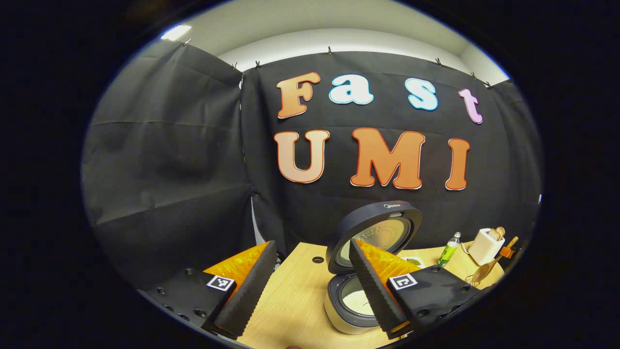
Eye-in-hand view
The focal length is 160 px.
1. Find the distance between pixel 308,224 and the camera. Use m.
0.862
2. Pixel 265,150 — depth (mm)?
896
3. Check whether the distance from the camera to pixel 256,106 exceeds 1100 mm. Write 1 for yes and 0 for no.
0
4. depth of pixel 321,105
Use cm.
72.2
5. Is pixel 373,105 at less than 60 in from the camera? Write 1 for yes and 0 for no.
1
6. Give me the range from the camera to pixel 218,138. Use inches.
28.3
